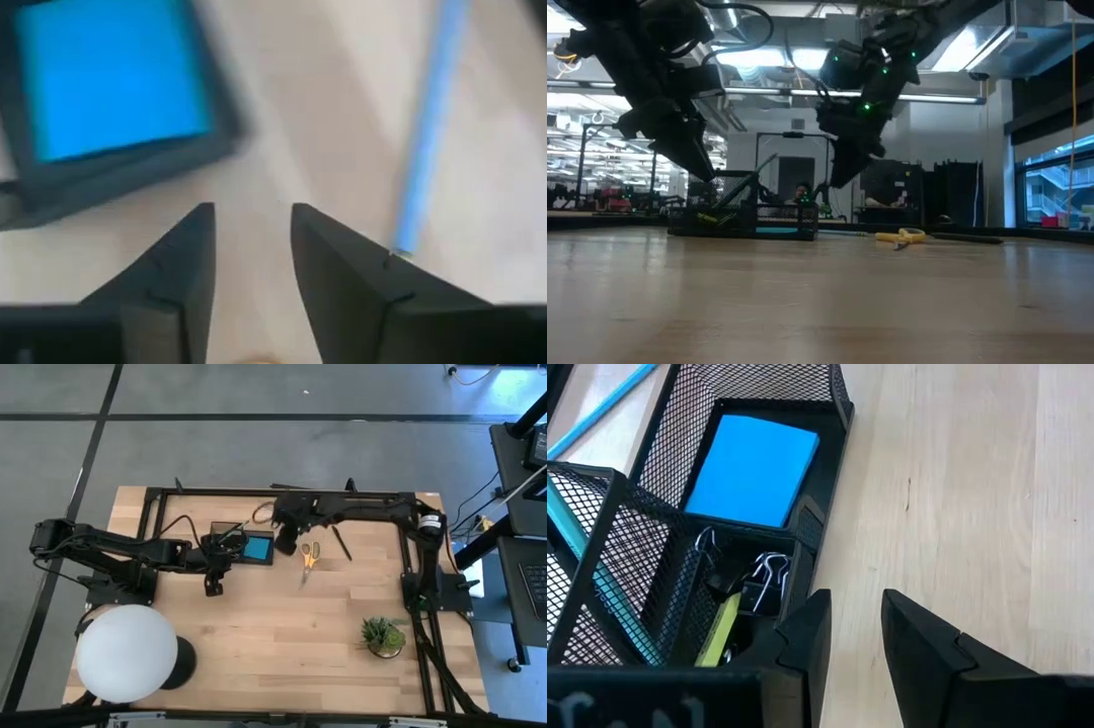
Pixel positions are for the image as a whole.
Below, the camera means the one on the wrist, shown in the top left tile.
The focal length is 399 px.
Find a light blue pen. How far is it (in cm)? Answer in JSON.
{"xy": [428, 121], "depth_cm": 19.5}
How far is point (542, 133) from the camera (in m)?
0.197
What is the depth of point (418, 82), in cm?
19.9
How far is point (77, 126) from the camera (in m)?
0.184
